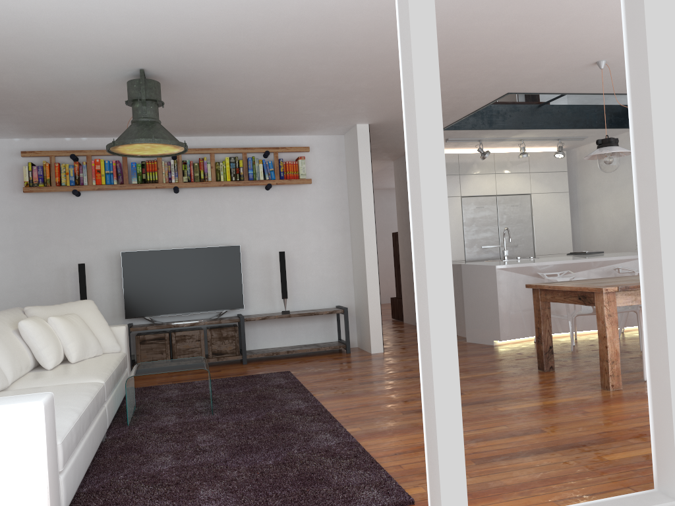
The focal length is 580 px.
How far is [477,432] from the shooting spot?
3389 mm

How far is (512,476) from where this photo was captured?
2.71 meters

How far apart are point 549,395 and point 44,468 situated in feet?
10.6

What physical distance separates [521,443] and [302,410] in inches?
60.6

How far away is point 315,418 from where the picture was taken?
12.6 ft

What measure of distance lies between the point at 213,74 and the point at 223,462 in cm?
280

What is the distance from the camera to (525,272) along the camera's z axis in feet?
21.1

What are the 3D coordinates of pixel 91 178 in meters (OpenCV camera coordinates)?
(-2.55, -0.78, 6.08)

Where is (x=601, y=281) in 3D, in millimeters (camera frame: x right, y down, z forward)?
(2173, 231, 4812)

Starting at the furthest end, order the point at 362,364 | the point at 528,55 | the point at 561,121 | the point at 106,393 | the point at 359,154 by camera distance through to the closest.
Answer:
the point at 561,121
the point at 359,154
the point at 362,364
the point at 528,55
the point at 106,393

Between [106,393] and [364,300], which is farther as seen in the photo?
[364,300]

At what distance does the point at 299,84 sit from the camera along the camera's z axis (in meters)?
4.79

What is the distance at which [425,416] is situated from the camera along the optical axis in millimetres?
1849

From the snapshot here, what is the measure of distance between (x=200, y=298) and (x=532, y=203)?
5.07 meters

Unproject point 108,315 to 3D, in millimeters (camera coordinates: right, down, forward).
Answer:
(-2435, 669, 6214)

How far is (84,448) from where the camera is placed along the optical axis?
2874 mm

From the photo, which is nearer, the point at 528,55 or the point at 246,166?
the point at 528,55

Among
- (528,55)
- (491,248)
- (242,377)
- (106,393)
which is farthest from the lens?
(491,248)

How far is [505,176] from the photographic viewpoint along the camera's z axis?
27.9ft

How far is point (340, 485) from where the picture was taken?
2.68 meters

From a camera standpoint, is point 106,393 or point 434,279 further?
point 106,393

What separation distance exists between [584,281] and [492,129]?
2773 millimetres

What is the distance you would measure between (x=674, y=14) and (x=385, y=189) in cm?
1088
